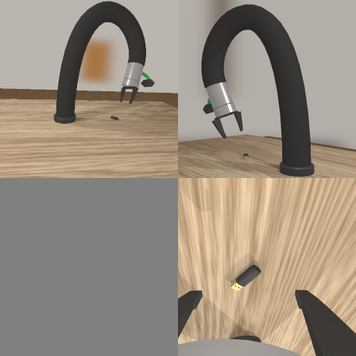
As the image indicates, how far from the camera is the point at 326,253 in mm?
217

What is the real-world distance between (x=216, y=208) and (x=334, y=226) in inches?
5.05

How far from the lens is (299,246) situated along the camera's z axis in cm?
19.9

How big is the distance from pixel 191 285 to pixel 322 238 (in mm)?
165

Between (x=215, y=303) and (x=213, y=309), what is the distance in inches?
0.50

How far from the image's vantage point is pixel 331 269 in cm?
24.2

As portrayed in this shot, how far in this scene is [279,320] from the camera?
0.309m

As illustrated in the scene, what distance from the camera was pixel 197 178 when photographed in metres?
0.126

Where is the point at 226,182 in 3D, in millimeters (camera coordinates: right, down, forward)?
(-32, -68, 133)

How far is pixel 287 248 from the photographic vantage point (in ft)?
0.641

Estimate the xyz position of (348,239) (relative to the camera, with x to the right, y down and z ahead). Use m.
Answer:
(0.100, -0.033, 0.210)

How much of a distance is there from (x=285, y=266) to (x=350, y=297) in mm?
171

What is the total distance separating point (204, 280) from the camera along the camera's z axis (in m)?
0.198

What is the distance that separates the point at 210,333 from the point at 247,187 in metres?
0.245

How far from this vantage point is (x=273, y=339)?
1.181ft

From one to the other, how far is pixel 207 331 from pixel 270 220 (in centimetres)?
21.4

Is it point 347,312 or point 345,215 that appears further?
point 347,312

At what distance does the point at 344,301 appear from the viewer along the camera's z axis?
0.317 metres

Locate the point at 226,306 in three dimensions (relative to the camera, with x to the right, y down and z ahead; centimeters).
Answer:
(-5.9, 5.8, 24.3)
